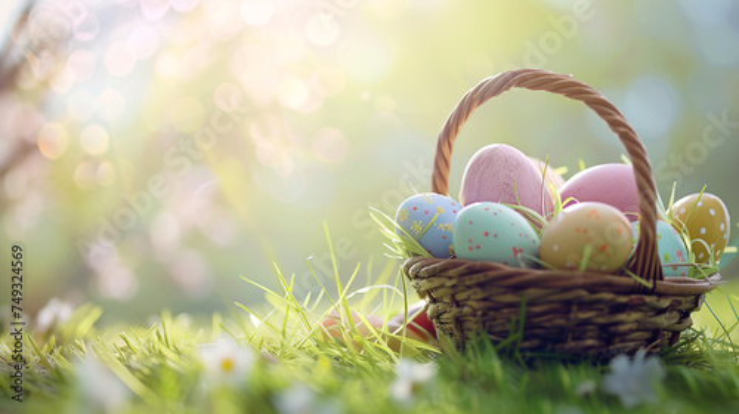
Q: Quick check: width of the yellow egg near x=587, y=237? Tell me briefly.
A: I'd estimate 4.0 cm.
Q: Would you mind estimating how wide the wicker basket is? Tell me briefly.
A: I'd say 18.2 cm.
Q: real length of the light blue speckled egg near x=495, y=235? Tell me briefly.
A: Estimated 5.3 cm.
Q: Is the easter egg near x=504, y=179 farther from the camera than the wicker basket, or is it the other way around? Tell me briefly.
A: I'd go with the easter egg.
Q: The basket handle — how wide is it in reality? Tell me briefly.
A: The basket handle: about 14.6 cm.
